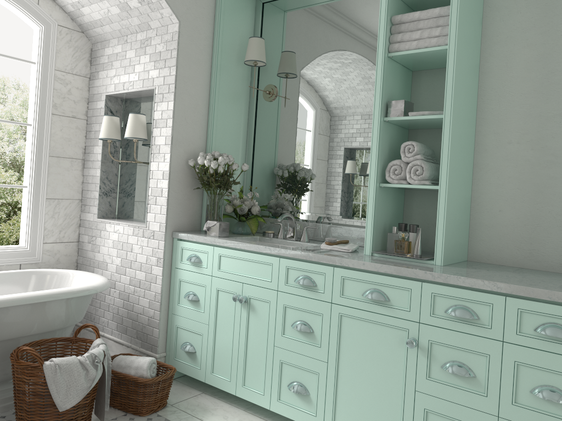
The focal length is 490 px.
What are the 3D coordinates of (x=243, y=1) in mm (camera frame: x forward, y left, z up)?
(4161, 317, 1612)

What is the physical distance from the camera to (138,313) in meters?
3.85

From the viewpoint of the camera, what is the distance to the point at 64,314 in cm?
329

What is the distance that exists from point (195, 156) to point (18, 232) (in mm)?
6604

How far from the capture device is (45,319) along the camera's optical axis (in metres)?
3.18

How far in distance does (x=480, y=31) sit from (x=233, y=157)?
2.11 m

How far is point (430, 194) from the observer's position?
10.7 feet

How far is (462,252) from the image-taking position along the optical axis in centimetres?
301

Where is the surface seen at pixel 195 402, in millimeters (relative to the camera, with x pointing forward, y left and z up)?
(3384, 594, -1477)

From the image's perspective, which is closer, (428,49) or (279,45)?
(428,49)

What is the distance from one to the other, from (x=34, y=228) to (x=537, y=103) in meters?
3.90

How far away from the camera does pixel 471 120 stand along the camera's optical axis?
9.89 ft

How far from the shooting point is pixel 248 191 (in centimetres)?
423

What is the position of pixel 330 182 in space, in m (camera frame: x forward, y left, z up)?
(3.73, -0.38, 0.06)

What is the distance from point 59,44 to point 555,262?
162 inches

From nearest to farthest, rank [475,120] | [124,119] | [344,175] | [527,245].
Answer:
[527,245] → [475,120] → [344,175] → [124,119]

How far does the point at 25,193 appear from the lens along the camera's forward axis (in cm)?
410

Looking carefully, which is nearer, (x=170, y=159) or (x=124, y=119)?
(x=170, y=159)

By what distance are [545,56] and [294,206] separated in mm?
2025

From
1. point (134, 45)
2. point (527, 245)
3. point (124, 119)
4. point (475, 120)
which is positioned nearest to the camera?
point (527, 245)

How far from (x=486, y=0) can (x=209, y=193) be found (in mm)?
2411

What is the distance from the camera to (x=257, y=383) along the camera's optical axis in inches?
125
